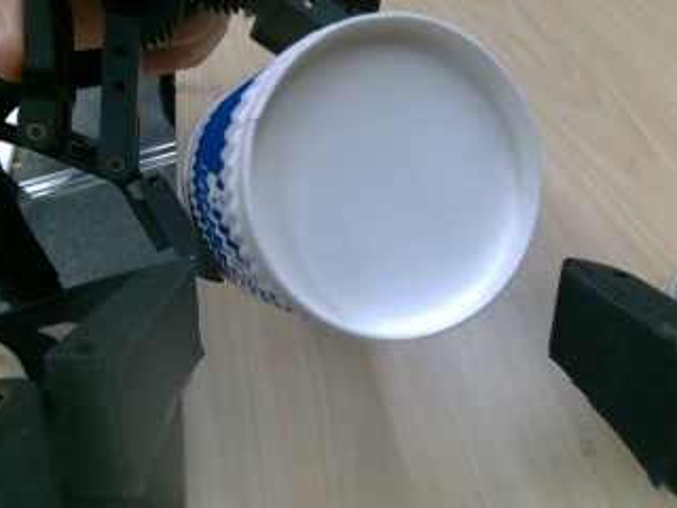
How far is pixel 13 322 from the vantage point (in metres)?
0.364

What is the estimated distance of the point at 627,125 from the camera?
0.843 ft

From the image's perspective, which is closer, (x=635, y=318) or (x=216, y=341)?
(x=635, y=318)

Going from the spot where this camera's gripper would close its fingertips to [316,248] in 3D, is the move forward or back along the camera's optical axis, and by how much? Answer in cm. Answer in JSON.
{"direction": "back", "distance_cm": 2.7}

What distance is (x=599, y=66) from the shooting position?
28.9 cm

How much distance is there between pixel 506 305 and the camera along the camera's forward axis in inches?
8.06

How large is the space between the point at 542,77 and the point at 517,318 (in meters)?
0.173

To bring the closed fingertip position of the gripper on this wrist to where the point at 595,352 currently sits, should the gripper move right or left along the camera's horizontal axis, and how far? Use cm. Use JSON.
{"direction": "right", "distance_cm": 3.9}

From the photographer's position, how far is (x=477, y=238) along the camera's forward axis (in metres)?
0.094

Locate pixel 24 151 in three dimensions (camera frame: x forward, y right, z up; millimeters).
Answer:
(1282, -889, 291)

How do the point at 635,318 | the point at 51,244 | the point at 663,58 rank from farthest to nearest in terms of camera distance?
the point at 51,244
the point at 663,58
the point at 635,318

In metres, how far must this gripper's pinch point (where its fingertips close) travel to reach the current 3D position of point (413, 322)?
0.026

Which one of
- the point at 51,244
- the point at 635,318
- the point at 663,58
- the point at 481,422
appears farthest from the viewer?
the point at 51,244

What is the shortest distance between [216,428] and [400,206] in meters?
0.144

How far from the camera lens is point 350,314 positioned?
0.284 ft

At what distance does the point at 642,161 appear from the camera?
24.1 cm

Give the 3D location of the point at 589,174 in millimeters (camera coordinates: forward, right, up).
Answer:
(241, 131, 42)

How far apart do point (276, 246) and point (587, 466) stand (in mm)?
151

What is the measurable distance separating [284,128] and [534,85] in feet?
0.842

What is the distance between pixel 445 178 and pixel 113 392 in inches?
2.70

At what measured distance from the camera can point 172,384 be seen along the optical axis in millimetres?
80

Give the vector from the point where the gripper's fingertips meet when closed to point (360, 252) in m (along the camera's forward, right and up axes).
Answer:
(-0.025, -0.003, 0.007)

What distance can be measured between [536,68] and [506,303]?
0.578ft

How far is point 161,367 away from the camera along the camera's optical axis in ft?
0.252

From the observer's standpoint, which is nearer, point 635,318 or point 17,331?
point 635,318

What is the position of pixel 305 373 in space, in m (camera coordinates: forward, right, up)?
(0.199, -0.014, -0.052)
